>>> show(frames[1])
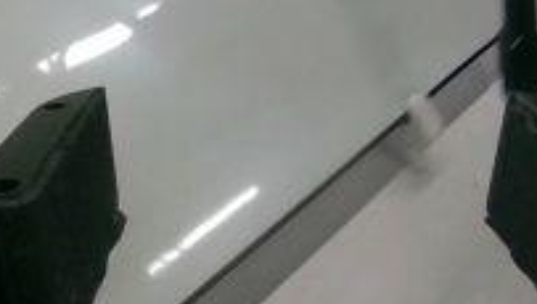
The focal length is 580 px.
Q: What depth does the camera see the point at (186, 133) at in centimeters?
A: 20.9 centimetres
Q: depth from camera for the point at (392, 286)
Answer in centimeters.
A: 24.3 centimetres
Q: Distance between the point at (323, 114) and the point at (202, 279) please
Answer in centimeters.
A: 8.6 centimetres
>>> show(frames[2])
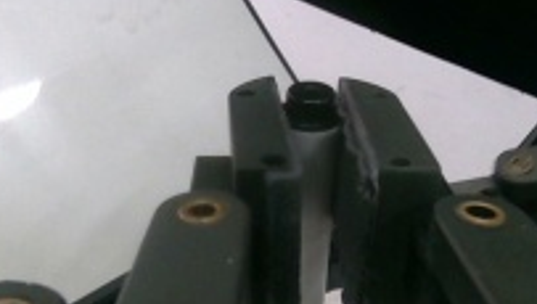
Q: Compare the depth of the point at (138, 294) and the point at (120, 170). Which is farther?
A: the point at (120, 170)
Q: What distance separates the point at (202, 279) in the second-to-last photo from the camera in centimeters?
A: 20.4 centimetres
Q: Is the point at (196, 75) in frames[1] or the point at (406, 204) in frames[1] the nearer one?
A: the point at (196, 75) in frames[1]
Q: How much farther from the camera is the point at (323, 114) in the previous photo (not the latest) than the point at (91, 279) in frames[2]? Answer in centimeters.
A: 5.1 centimetres
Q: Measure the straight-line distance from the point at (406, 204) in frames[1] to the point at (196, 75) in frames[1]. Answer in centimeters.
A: 12.2 centimetres
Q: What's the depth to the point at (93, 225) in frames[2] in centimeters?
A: 19.7 centimetres
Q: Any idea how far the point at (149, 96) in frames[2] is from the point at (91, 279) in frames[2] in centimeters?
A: 7.6 centimetres
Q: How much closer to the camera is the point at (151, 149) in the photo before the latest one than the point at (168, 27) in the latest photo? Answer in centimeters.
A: 4.5 centimetres
